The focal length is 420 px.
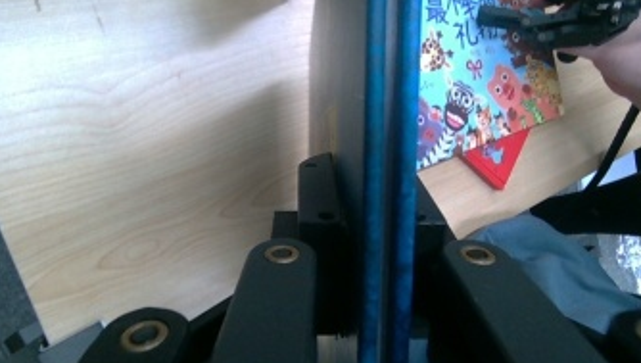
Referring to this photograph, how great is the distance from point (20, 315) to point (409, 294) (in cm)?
100.2

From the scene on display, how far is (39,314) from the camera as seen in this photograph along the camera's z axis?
11.26 inches

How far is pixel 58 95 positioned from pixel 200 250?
0.154 meters

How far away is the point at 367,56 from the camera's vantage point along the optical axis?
0.071 meters

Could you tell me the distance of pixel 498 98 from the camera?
0.459 metres

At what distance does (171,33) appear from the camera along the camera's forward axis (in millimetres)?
326

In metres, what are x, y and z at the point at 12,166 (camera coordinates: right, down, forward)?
(-0.211, -0.011, 0.279)

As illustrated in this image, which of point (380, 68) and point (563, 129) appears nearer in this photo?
point (380, 68)

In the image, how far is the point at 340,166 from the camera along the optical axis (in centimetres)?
10.0

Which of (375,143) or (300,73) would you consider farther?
(300,73)

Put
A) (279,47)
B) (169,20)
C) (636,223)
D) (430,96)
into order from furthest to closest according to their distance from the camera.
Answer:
(636,223), (430,96), (279,47), (169,20)

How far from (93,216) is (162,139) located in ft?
0.249

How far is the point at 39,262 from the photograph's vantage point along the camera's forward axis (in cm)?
28.6

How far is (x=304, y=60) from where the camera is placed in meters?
0.377

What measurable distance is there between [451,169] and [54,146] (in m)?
0.371

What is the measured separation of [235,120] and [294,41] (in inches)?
3.59

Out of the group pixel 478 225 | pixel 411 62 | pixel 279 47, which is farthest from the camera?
pixel 478 225

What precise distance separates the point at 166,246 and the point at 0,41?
0.181 meters

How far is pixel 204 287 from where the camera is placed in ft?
1.106

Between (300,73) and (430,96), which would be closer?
(300,73)

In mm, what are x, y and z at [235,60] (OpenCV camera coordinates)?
(-72, -102, 349)

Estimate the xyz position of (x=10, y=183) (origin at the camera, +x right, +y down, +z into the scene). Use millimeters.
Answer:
(-213, 1, 278)

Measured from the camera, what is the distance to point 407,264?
73mm
